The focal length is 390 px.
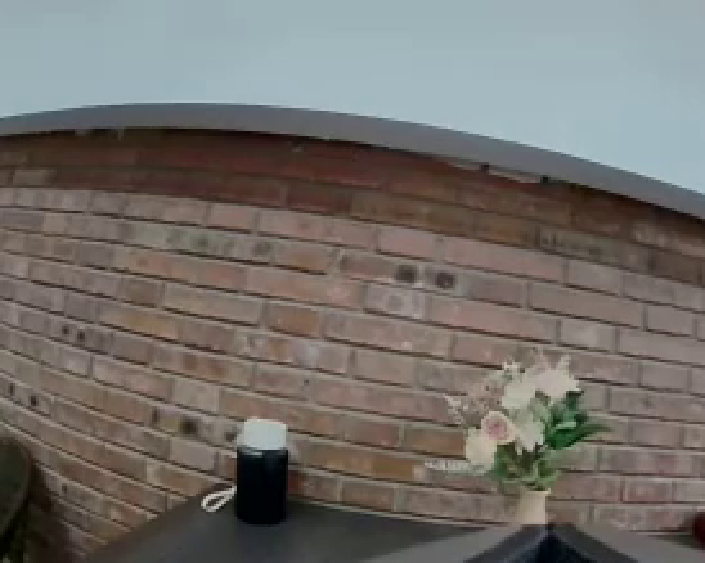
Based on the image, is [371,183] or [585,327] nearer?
[585,327]

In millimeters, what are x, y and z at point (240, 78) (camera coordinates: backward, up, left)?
(-741, 366, 225)

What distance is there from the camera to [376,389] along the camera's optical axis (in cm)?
70.6

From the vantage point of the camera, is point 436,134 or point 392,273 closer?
point 436,134

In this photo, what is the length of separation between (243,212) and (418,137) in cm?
38.3

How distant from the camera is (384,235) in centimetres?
75.5

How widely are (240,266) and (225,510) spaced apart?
439mm

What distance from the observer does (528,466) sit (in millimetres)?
424

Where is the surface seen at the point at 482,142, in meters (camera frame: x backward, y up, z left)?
(-0.620, 0.239, -0.201)

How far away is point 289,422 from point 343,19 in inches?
29.45

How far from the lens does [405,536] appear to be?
1.893 feet

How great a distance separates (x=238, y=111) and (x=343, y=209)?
0.267 metres

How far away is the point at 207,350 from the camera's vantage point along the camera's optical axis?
2.669 ft

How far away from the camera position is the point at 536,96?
0.587 meters

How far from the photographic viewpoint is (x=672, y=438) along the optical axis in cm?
52.4

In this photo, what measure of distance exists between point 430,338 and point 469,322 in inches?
2.98

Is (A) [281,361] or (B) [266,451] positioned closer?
(B) [266,451]

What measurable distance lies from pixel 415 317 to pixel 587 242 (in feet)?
1.191

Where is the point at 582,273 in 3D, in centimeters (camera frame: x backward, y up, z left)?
(-63.8, 2.3, -41.9)

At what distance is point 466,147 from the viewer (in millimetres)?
653

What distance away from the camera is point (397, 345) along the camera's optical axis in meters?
0.710
